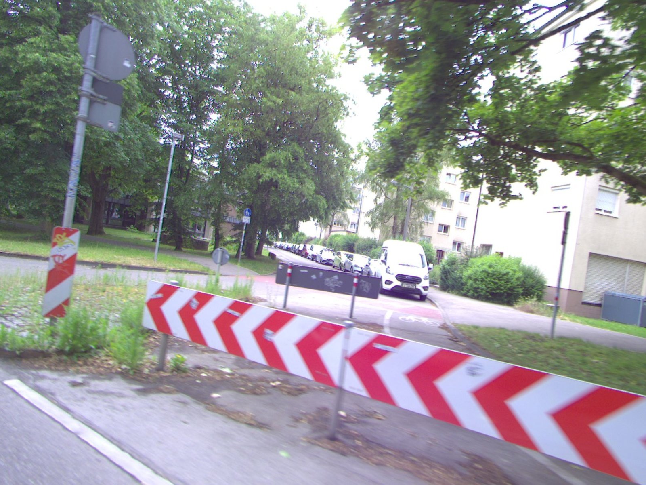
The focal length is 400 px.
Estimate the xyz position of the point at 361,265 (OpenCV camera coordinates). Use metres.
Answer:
(2.66, 1.48, 26.81)

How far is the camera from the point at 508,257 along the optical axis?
65.9 feet

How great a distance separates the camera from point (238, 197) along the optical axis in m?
22.5

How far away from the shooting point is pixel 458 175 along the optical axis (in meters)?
11.4

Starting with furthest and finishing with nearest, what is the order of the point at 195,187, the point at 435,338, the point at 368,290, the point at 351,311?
the point at 195,187
the point at 351,311
the point at 368,290
the point at 435,338

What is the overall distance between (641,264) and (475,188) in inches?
569

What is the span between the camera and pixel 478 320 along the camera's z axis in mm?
11587

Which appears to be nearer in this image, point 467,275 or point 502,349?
point 502,349

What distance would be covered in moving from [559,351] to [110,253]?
1548 cm

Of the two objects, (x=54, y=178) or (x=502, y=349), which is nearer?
(x=502, y=349)

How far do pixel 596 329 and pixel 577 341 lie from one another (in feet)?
14.5

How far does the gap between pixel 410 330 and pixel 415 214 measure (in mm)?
37792

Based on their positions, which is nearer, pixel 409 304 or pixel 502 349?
pixel 502 349

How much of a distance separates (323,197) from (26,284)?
1740 centimetres

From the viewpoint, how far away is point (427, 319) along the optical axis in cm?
1101

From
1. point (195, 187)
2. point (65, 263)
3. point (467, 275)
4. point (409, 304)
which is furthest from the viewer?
point (195, 187)

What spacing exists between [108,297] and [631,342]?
1189 centimetres

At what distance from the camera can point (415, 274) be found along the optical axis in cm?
1572

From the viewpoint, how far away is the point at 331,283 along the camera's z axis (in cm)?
951

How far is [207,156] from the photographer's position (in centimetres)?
2133

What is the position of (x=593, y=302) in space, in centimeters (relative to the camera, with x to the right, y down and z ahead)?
(1356, 289, 1908)

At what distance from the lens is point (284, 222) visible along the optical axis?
22932 mm

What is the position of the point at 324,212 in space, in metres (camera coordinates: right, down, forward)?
(0.08, -1.53, 21.40)
